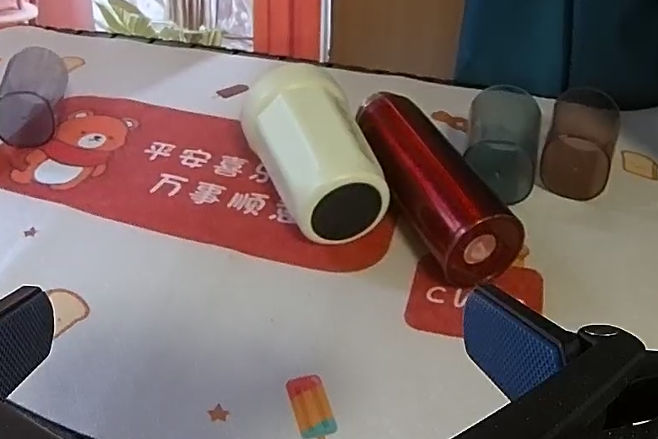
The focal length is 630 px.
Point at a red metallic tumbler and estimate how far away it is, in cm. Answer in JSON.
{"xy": [445, 200], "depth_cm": 42.1}
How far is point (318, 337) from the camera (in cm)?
38.6
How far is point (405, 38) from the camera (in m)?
0.805
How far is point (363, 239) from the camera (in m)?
0.464
